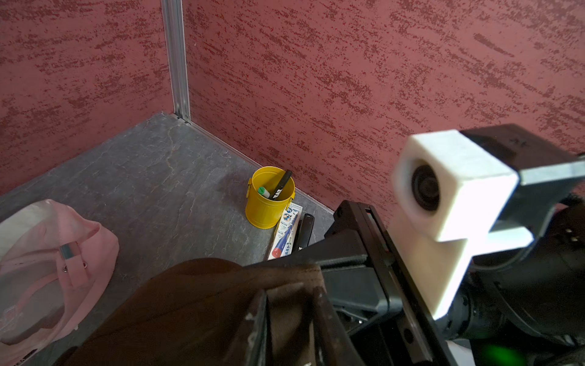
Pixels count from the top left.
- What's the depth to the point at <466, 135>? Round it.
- 8 centimeters.
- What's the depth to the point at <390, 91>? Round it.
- 40 centimeters.
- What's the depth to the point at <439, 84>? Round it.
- 37 centimeters.
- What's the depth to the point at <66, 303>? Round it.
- 27 centimeters.
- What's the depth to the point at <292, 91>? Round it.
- 49 centimeters.
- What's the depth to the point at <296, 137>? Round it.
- 56 centimeters.
